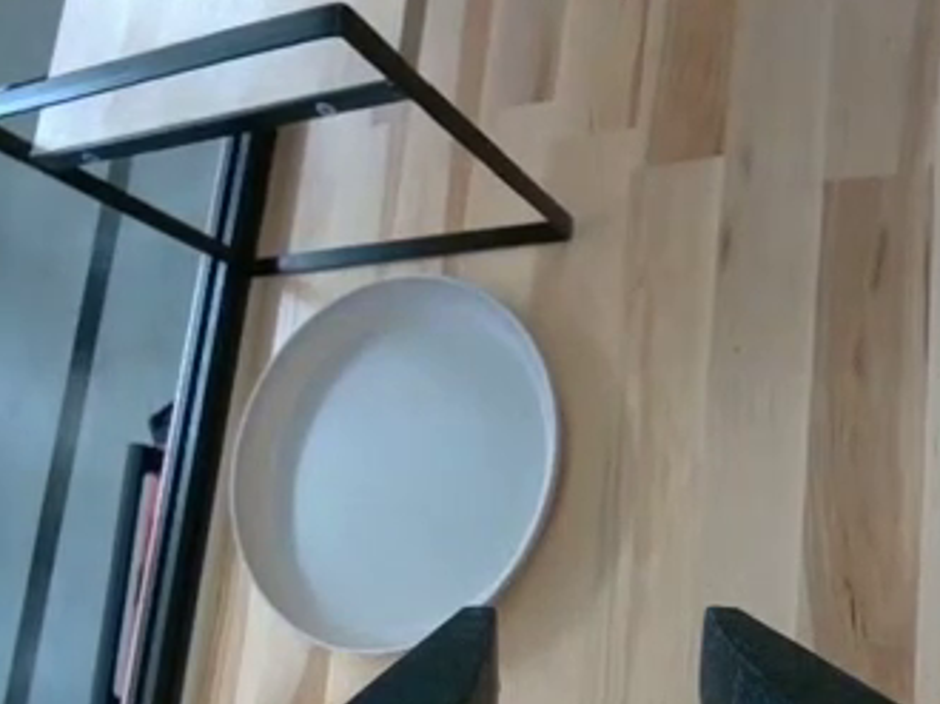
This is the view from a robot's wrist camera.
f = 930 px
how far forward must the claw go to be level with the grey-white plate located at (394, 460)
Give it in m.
0.34 meters
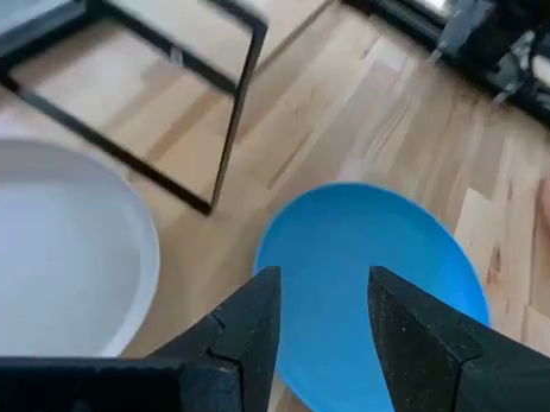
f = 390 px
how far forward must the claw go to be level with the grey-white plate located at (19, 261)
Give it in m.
0.13 meters
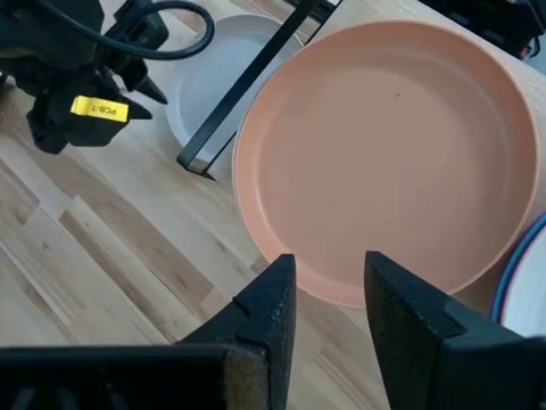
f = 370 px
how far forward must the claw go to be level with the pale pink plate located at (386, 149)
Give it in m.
0.16 meters
